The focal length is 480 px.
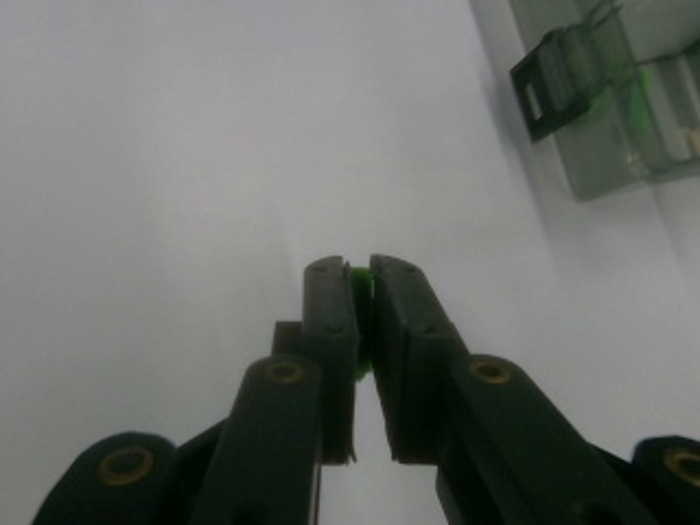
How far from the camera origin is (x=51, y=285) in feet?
0.459

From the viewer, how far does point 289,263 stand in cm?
15.3

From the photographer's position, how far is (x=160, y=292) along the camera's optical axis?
14.5cm

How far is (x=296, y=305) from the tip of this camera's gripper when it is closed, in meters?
0.043

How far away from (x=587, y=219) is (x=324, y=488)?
12.8 centimetres

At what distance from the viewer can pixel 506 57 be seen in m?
0.178

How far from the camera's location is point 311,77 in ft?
0.536

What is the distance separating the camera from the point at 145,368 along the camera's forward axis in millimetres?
142

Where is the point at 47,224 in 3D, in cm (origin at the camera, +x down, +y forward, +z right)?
(-1.2, 14.2, -9.5)

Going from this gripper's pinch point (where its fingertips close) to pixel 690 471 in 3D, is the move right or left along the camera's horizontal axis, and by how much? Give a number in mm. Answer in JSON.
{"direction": "right", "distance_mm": 38}

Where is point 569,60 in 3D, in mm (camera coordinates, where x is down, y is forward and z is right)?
(-61, 147, 65)

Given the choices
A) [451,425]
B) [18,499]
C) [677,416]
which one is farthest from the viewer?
[677,416]

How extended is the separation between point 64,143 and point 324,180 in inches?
3.35

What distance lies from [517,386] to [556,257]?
11.5 centimetres

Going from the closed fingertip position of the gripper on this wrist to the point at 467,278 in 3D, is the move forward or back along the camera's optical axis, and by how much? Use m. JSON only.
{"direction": "forward", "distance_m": 0.050}

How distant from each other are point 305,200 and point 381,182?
2.7 cm

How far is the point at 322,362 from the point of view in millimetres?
74

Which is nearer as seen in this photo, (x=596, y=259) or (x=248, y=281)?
(x=248, y=281)

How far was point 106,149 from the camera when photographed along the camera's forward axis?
0.485ft

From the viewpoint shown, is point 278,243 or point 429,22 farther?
point 429,22

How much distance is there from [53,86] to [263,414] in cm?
14.5

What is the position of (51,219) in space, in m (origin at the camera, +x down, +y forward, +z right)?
(-0.013, 0.142, -0.094)

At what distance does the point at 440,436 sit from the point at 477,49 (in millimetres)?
149

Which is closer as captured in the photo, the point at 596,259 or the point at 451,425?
the point at 451,425

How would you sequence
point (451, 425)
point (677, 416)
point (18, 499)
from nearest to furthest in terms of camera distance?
point (451, 425) → point (18, 499) → point (677, 416)

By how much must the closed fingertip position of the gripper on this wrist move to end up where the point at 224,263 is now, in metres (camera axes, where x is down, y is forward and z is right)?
(-0.006, 0.037, -0.041)

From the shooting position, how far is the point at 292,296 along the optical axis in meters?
0.152
